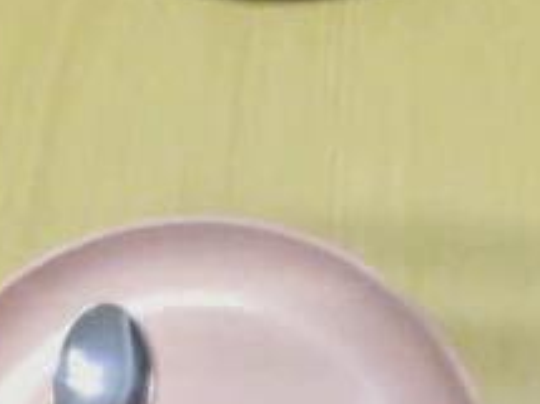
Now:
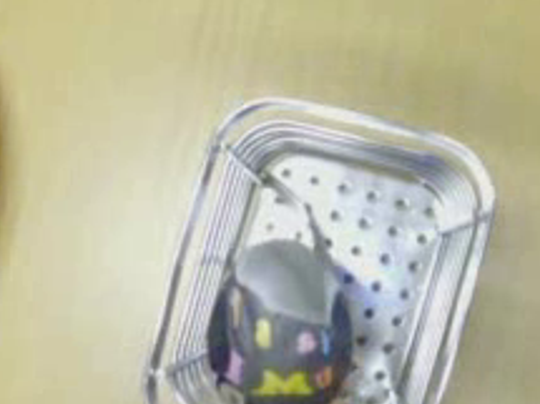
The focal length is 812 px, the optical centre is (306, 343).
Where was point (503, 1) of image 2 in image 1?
out of view
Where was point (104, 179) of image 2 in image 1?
out of view
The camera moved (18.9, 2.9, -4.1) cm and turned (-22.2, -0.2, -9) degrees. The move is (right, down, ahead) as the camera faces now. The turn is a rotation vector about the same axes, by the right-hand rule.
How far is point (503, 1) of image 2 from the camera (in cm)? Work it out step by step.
Match in image 1: out of view, so can't triangulate
Depth ≈ 29.7 cm
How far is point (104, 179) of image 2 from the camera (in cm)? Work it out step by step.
Match in image 1: out of view, so can't triangulate
Depth ≈ 31.0 cm
